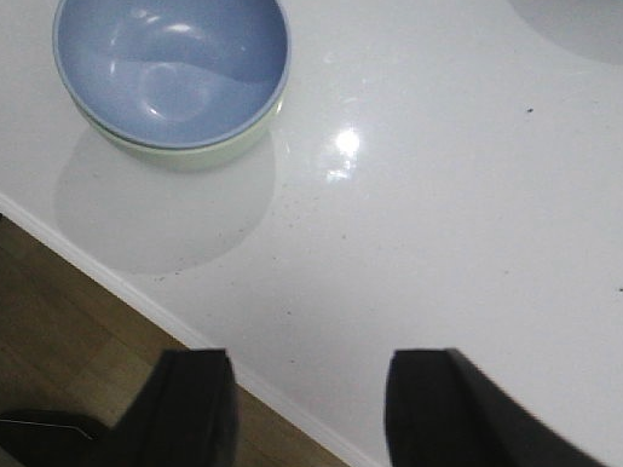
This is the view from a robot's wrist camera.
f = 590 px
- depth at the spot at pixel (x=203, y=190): 388 mm
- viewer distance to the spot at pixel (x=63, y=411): 1046 mm
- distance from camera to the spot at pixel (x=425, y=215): 389 mm
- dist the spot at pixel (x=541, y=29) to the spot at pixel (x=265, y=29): 221 mm
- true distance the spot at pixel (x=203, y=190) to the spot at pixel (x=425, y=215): 145 mm
